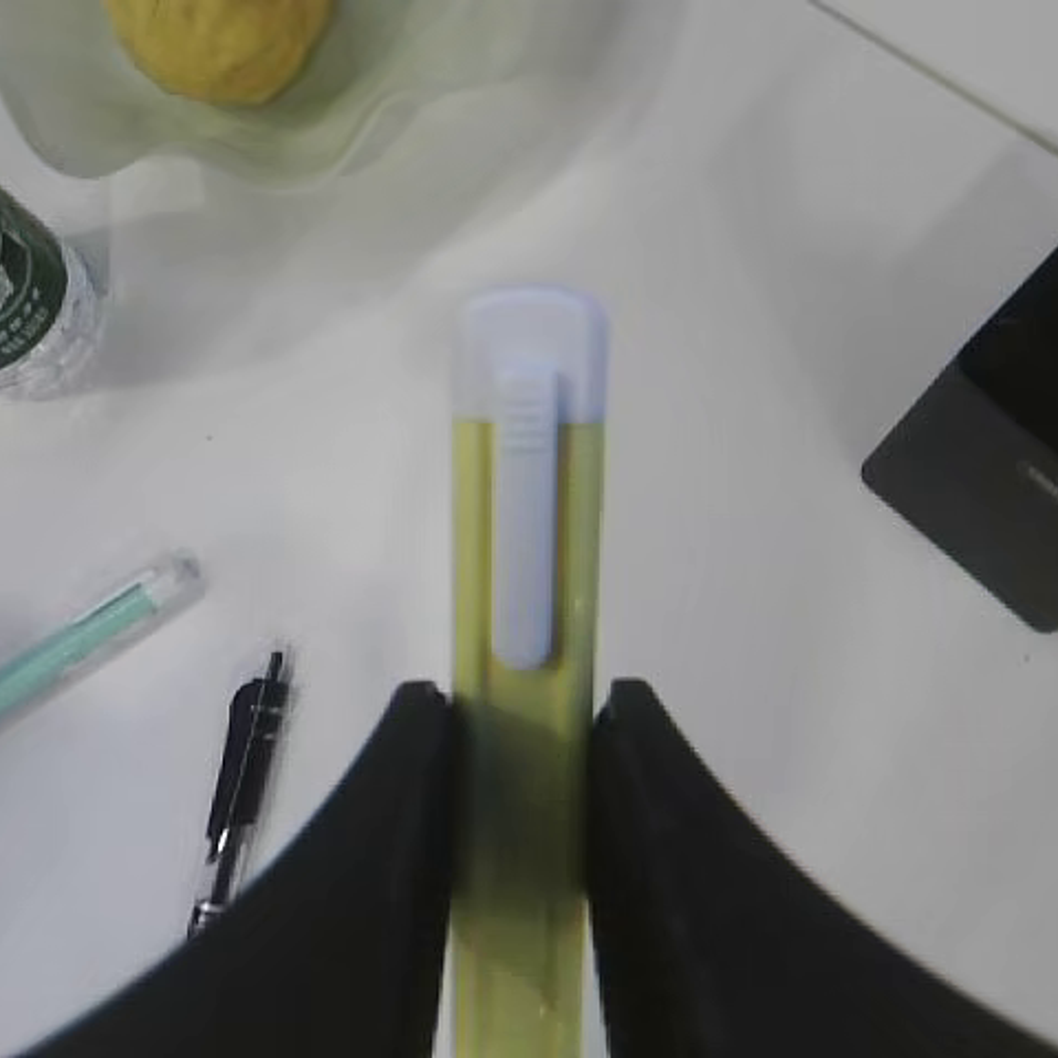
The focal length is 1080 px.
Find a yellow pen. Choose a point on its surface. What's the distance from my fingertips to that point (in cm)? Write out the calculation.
Where the fingertips would meet: at (515, 713), depth ~ 12.1 cm
Yellow pen: at (530, 369), depth ~ 10.4 cm
Ahead = object depth - fingertip depth = 10.4 - 12.1 = -1.7 cm
Right of the fingertips ~ 0.2 cm
Down from the fingertips ~ -3.7 cm
Distance = sqrt(ahead**2 + right**2 + down**2) = sqrt((-1.7)**2 + 0.2**2 + (-3.7)**2) = 4.1 cm
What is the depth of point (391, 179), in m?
0.38
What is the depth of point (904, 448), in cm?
29.1
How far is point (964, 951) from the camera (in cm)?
30.8
